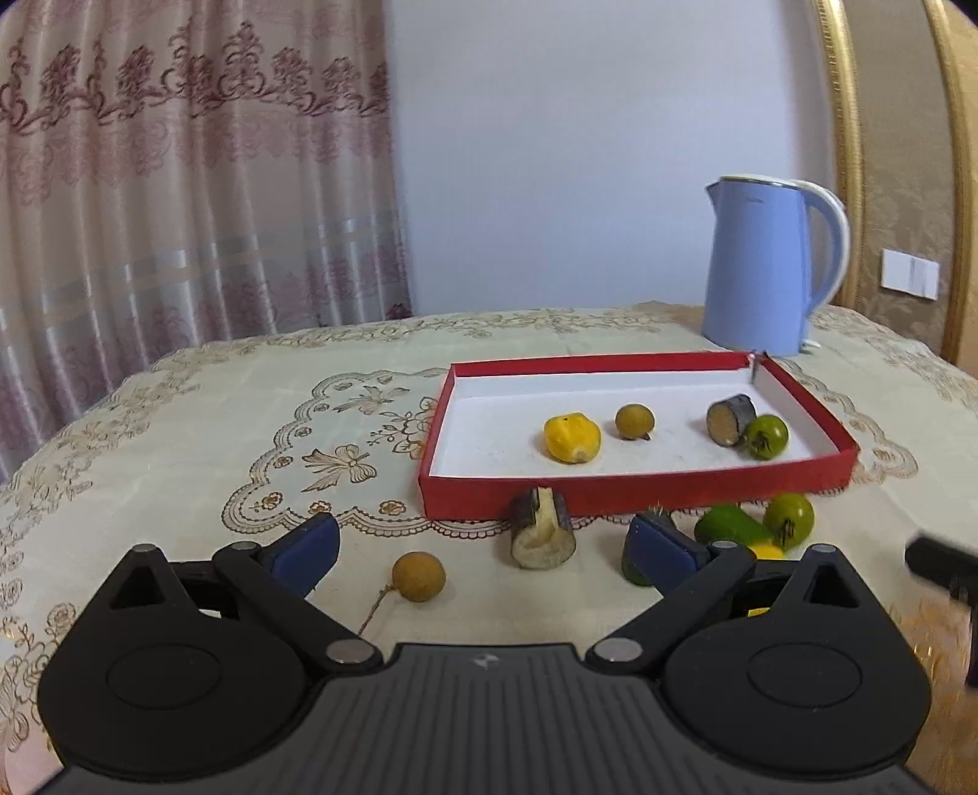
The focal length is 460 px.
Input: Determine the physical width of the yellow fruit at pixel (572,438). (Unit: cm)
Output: About 4.4 centimeters, judging by the image.
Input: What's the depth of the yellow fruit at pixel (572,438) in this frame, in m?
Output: Its depth is about 0.320 meters.
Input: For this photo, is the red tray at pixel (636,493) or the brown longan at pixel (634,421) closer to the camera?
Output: It looks like the red tray is nearer.
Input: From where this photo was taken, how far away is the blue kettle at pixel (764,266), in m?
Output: It's about 0.475 meters away.
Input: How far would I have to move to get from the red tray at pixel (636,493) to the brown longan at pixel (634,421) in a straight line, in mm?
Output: approx 90 millimeters
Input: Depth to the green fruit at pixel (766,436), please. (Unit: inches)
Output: The camera is 11.7 inches from the green fruit at pixel (766,436).
